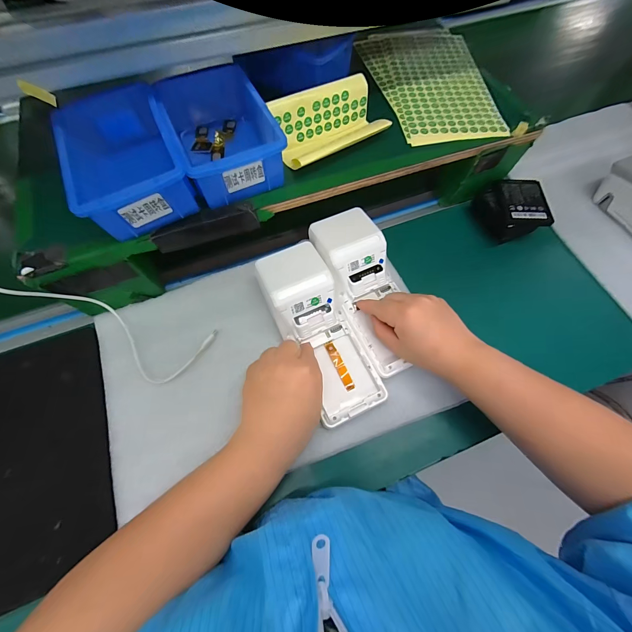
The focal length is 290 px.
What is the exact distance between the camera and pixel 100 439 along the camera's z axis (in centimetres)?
31.1

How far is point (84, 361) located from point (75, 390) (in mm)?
33

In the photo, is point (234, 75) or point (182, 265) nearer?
point (234, 75)

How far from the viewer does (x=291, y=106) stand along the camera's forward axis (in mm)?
309

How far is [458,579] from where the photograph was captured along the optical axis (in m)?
0.169

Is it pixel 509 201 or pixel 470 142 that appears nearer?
pixel 470 142

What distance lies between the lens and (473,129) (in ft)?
1.160

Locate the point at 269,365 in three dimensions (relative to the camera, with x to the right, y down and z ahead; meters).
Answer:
(-0.043, 0.045, 0.272)

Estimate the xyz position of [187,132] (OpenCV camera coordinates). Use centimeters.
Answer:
(-15.4, -22.1, 35.3)

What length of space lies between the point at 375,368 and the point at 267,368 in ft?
0.423

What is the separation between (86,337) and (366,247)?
350mm

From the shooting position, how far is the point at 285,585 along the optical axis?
0.160 m

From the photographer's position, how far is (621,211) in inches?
16.59

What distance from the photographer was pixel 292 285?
1.048 feet

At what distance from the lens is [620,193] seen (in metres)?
0.418

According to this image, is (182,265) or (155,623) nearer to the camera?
(155,623)

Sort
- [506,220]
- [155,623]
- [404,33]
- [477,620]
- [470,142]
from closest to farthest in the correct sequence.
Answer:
[477,620] → [155,623] → [470,142] → [506,220] → [404,33]

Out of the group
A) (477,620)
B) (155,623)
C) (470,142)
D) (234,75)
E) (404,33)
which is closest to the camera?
(477,620)

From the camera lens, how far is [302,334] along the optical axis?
1.085ft

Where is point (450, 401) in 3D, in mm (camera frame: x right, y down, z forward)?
(151, 97, 331)

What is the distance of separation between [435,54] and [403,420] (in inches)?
19.75

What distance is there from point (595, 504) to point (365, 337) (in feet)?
0.766

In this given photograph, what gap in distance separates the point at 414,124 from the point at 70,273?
1.367 ft
